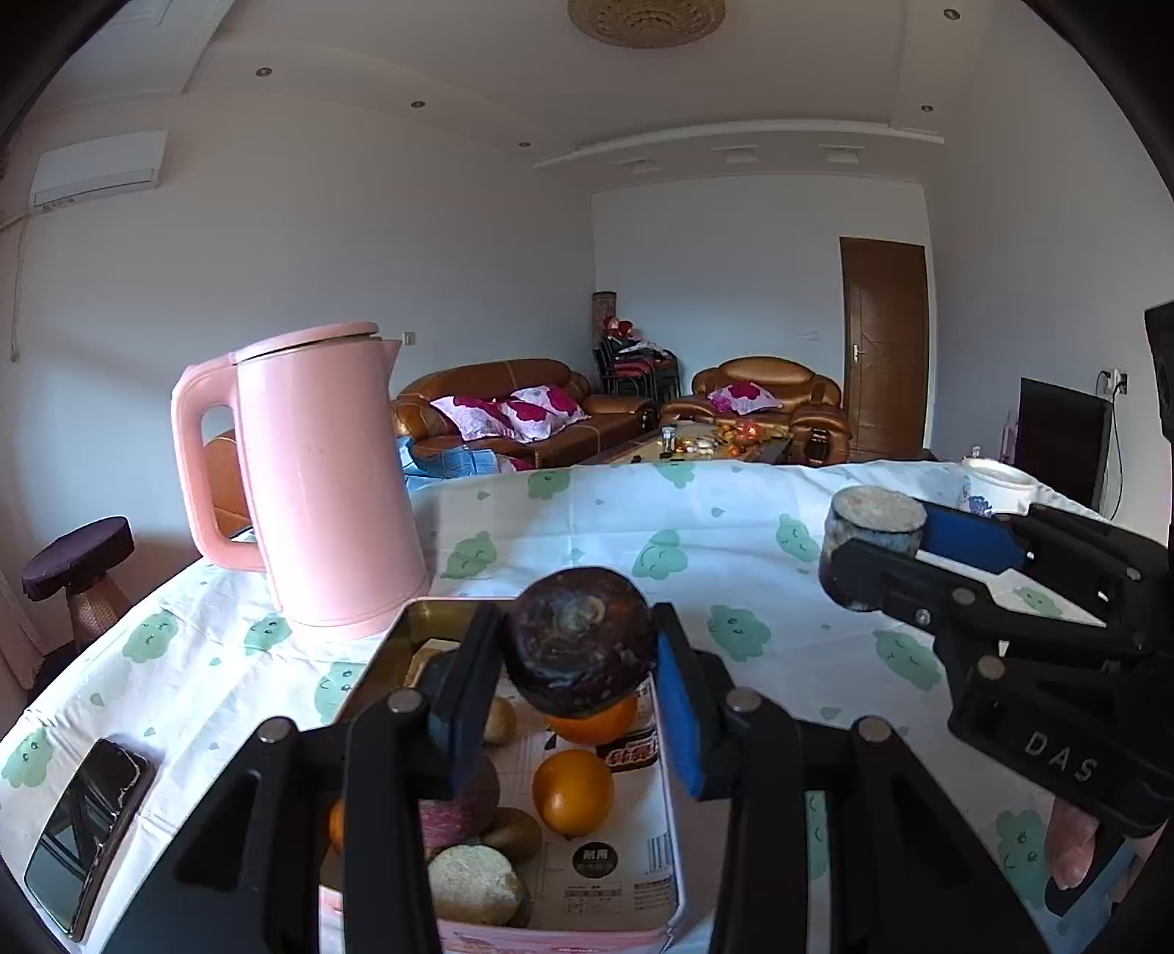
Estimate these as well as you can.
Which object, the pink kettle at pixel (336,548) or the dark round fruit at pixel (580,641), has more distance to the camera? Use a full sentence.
When the pink kettle at pixel (336,548) and the dark round fruit at pixel (580,641) are compared by camera distance, the farther is the pink kettle.

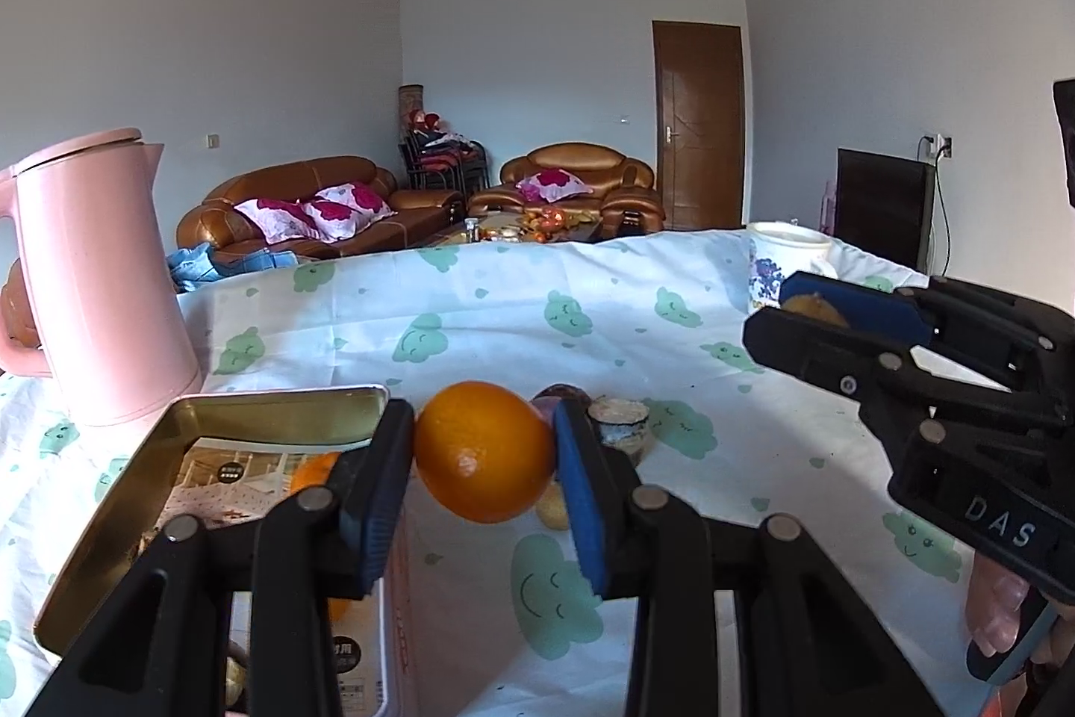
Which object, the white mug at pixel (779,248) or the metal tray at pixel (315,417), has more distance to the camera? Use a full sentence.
When the white mug at pixel (779,248) and the metal tray at pixel (315,417) are compared by camera distance, the farther is the white mug.

